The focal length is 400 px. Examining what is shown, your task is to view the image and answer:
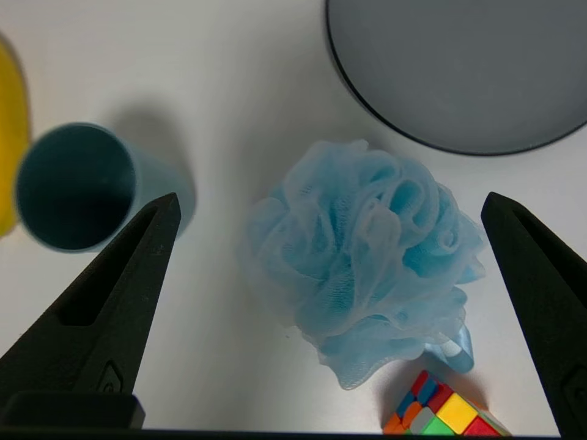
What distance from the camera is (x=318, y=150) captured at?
0.701ft

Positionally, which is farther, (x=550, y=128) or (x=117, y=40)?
(x=117, y=40)

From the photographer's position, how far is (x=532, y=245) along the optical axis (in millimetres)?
99

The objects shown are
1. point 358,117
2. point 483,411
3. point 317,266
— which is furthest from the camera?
point 358,117

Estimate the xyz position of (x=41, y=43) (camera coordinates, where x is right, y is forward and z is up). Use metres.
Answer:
(-0.214, 0.339, 0.150)

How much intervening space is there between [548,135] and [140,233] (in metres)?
0.300

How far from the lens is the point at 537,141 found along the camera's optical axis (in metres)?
0.291

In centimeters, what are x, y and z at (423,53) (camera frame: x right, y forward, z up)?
(10.3, 31.6, 13.2)

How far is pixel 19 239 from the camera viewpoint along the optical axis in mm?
319

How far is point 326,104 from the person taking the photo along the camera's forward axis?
0.324 meters

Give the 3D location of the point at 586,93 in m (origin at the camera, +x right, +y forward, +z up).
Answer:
(0.217, 0.292, 0.094)

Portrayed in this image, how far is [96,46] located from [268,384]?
31.0 cm

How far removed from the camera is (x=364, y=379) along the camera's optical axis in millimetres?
213

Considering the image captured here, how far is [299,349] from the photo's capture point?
11.80 inches

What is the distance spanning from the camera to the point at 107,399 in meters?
0.062

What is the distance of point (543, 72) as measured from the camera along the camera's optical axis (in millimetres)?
305

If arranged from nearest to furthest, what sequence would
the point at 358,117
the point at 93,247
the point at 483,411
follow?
the point at 93,247
the point at 483,411
the point at 358,117

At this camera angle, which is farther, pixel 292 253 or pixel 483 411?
pixel 483 411

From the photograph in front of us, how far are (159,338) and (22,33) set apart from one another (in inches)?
11.20

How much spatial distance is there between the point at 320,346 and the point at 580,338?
14.7cm

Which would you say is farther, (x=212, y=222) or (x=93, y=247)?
(x=212, y=222)

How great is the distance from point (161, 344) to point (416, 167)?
0.230 m

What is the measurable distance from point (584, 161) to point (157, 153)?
0.336 meters
